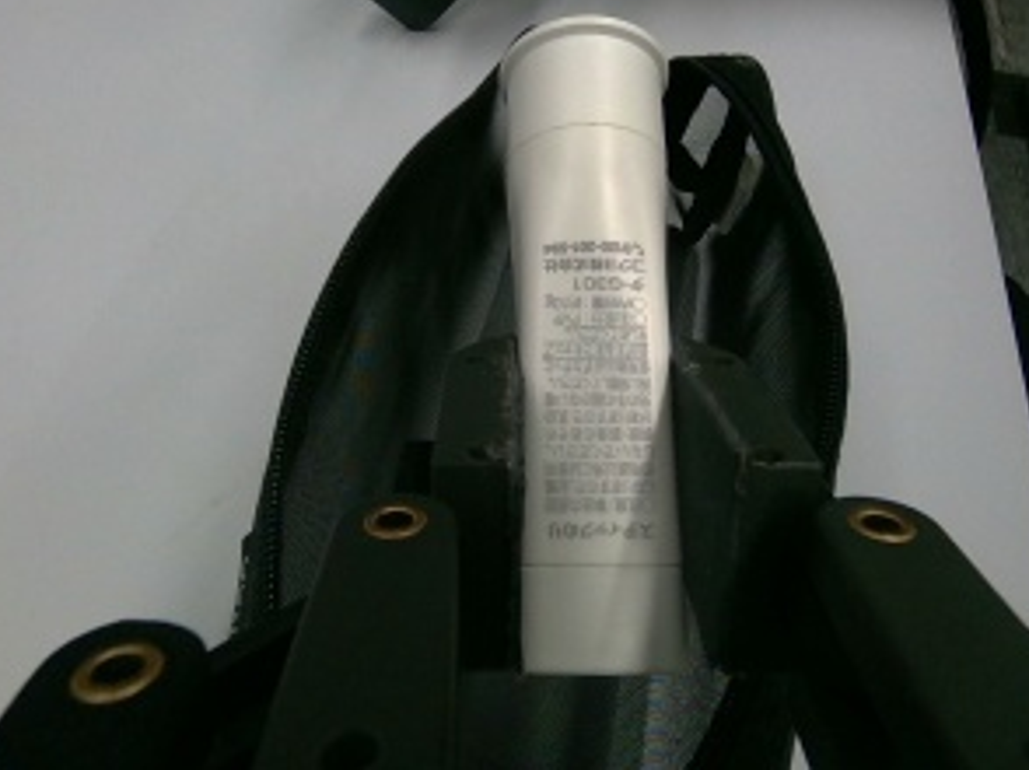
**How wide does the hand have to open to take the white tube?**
roughly 2.0 cm

